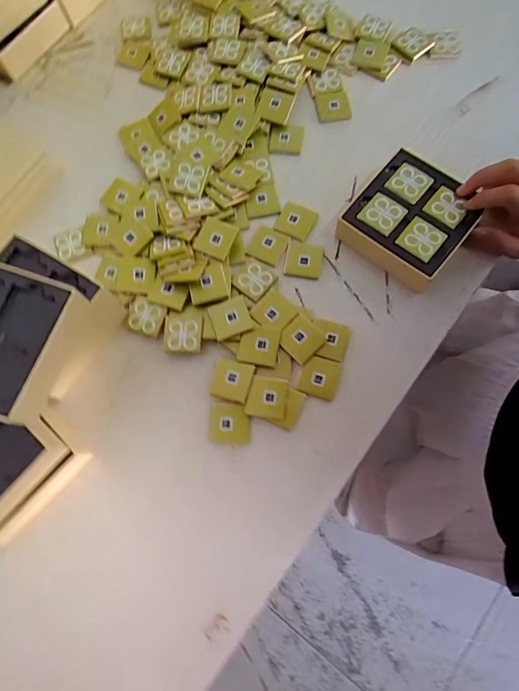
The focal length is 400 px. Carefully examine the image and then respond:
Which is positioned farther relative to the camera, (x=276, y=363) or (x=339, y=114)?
(x=339, y=114)

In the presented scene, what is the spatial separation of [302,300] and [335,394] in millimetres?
98

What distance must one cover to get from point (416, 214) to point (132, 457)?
34.7 centimetres

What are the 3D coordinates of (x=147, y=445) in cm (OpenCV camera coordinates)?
(-10.0, 9.0, 36.1)

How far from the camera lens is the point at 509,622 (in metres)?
0.909

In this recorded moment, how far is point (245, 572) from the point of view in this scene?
33.4 cm

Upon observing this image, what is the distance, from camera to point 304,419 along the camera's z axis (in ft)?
1.199

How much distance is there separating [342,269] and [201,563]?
301 mm

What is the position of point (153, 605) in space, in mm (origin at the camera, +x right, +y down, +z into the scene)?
(-89, 218, 336)

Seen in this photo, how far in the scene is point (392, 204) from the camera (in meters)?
0.386

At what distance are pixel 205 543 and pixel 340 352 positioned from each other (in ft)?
0.678

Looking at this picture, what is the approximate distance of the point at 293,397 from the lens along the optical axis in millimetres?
370

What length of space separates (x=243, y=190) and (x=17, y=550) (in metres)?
0.398

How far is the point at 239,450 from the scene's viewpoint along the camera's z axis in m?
0.360

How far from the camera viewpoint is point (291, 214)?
1.383ft

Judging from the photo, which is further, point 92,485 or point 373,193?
point 373,193

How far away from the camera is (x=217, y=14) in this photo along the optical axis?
48.5 cm

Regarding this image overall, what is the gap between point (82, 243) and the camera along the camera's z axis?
1.396ft

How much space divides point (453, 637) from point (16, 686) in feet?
3.118

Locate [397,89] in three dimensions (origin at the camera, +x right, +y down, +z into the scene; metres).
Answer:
(0.161, -0.298, 0.468)

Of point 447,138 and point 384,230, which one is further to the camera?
point 447,138

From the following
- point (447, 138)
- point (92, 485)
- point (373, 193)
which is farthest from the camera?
point (447, 138)

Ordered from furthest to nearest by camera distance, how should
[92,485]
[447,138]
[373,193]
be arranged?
[447,138] > [373,193] > [92,485]
